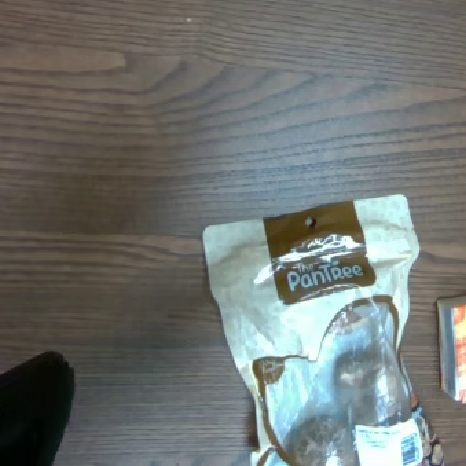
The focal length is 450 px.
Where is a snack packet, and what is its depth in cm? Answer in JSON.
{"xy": [307, 267], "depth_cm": 30.8}
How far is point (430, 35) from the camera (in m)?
0.341
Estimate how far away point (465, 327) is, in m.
0.331
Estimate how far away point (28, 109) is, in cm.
28.9
